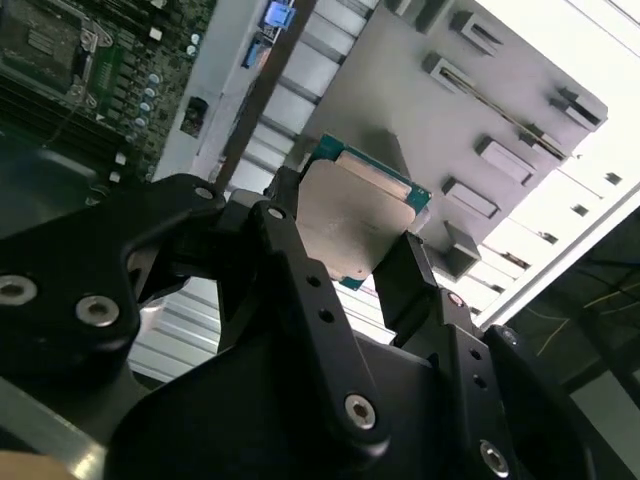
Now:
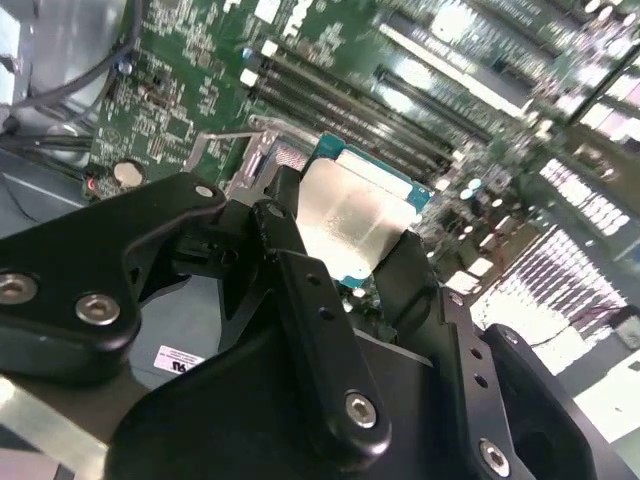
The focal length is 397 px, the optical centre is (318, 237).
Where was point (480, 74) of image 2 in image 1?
out of view
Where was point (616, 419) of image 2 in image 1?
hidden
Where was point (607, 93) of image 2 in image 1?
out of view
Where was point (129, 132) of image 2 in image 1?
out of view
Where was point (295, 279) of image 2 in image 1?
on the gripper
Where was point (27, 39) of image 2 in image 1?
out of view
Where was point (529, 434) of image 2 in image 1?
on the gripper
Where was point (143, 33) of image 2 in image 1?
out of view
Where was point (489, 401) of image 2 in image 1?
on the gripper
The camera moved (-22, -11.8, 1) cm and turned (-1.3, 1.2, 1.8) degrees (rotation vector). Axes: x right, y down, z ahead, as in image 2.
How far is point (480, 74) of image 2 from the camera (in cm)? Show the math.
In image 1: out of view, so can't triangulate
Depth by eye ≈ 18.9 cm
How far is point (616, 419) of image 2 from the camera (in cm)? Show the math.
In image 1: hidden, so can't triangulate
Depth by eye ≈ 49.6 cm
